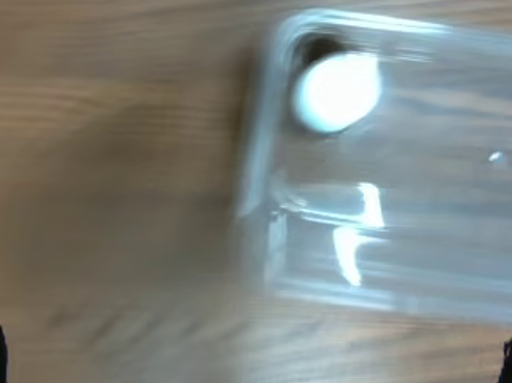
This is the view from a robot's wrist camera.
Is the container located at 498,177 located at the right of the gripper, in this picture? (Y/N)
Y
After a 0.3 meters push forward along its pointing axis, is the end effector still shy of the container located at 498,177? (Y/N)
N
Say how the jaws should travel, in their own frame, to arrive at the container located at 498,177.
0.159 meters to the right, 0.078 meters down, 0.226 meters forward
